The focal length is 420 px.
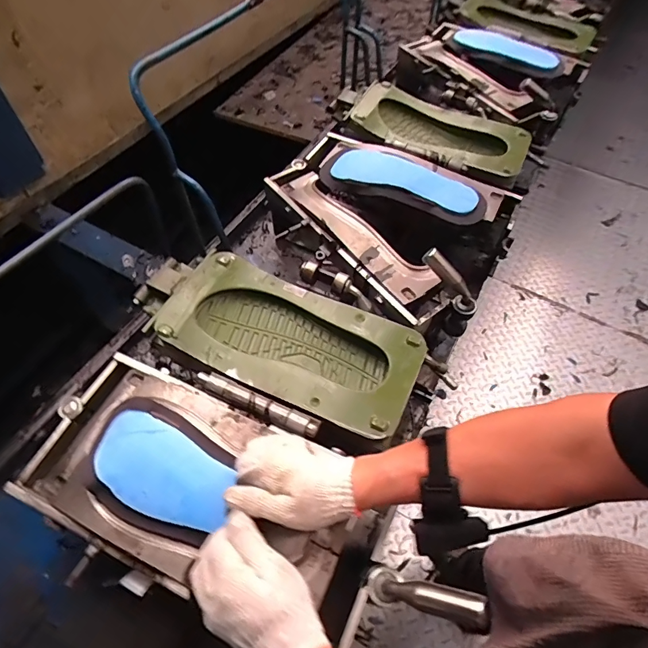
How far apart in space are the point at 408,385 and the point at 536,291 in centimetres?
150.4

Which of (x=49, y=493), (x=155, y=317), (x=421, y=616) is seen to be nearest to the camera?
(x=49, y=493)

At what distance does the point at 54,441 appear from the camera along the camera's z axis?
506mm

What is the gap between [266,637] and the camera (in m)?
0.333

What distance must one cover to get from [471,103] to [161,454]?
921mm

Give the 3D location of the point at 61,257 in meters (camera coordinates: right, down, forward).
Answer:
(-0.760, -0.193, 1.238)

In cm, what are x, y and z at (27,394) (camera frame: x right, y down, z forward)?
(-96.3, 22.9, 139.1)

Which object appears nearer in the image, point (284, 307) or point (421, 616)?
point (284, 307)

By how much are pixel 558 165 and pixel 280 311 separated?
7.225 feet

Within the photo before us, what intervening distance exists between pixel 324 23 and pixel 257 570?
1973 mm

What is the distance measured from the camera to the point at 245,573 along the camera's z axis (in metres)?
0.352

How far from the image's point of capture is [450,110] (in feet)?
2.971

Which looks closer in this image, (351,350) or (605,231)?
(351,350)

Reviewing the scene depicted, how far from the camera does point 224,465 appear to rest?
44.9 centimetres

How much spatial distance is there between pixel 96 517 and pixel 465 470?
1.229 ft

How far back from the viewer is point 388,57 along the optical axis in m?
1.634

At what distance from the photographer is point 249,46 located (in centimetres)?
138.6

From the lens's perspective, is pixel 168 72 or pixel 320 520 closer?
pixel 320 520

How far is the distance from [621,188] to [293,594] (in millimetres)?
2672

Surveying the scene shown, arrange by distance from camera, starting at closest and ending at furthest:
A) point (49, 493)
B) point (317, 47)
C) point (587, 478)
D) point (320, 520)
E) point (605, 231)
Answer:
1. point (587, 478)
2. point (320, 520)
3. point (49, 493)
4. point (317, 47)
5. point (605, 231)

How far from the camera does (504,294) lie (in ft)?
5.829

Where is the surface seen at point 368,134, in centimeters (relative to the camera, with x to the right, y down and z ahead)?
(8.9, -37.7, 83.8)

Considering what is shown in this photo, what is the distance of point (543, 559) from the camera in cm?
61.5
